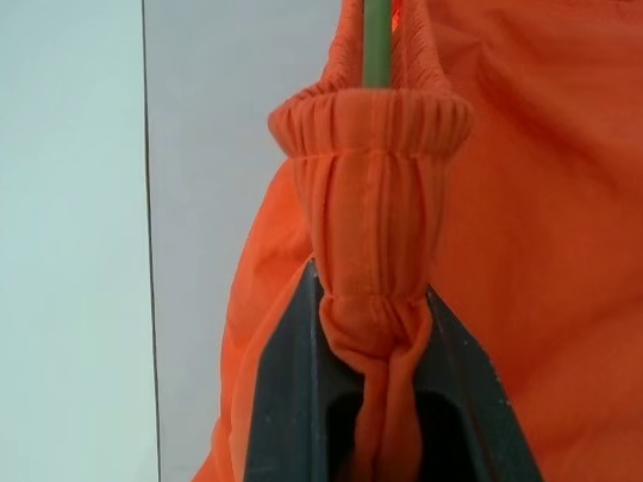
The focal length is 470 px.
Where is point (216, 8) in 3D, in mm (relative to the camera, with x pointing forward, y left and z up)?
(342, 78, 172)

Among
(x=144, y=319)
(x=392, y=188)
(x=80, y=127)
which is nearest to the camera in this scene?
(x=392, y=188)

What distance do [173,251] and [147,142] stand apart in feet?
0.304

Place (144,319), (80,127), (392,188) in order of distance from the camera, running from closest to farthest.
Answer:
(392,188), (144,319), (80,127)

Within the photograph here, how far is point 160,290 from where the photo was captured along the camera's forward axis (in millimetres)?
280

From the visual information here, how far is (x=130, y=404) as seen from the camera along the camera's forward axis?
265 millimetres

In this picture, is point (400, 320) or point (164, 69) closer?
point (400, 320)

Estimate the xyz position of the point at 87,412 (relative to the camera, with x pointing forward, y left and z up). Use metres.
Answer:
(0.275, 0.139, -0.102)

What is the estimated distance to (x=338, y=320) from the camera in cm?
6.3

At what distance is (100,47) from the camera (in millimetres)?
383

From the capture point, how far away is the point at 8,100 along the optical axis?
1.346 feet

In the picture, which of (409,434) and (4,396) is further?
(4,396)

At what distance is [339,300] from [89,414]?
0.270 metres

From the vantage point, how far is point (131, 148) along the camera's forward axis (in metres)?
0.329

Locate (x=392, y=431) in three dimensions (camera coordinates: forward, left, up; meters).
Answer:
(0.062, -0.009, -0.025)

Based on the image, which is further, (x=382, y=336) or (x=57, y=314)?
(x=57, y=314)

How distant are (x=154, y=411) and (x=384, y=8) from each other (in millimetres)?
245

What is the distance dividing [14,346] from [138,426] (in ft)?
0.409

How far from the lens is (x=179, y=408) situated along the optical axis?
0.826 feet

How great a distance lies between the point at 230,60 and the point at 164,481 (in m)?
0.262

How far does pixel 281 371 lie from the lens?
0.062 meters

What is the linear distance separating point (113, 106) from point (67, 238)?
0.106 meters

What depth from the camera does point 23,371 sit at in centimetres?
30.4
